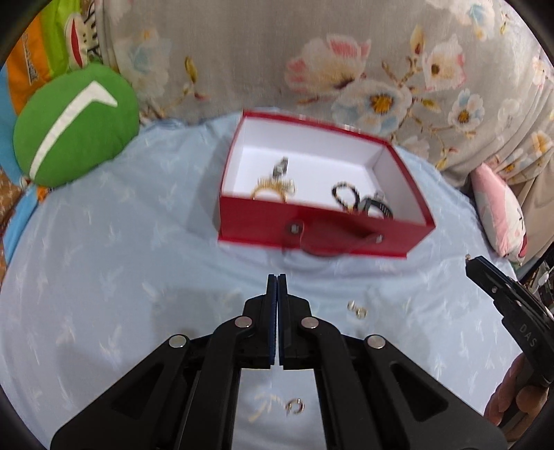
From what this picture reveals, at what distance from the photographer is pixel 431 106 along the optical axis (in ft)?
1.36

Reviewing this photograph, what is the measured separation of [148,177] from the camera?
34.9 cm

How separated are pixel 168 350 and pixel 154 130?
559 millimetres

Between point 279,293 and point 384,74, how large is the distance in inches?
21.42

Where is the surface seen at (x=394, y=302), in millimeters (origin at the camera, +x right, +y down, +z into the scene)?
(179, 118, 274)

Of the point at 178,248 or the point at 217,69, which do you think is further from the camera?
the point at 217,69

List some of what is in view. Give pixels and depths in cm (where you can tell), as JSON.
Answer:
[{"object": "pink pillow", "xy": [498, 215]}, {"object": "green cushion", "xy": [74, 128]}, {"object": "box", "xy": [321, 235], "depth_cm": 28.5}, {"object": "light blue palm-print cloth", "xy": [104, 277], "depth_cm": 21.3}]

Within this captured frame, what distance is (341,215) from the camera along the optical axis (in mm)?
251

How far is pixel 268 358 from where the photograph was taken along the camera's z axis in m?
0.06

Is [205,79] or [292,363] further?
[205,79]

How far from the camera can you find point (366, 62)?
35.3cm

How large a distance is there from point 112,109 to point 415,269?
0.74m

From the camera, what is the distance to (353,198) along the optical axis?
0.40 metres

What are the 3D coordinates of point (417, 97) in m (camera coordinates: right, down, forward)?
(0.378, -0.343, 0.405)

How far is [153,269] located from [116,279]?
0.187 ft

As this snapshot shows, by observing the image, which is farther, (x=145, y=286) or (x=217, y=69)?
(x=217, y=69)

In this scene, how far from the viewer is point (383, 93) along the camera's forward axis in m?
0.42

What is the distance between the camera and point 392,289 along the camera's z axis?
0.29 meters
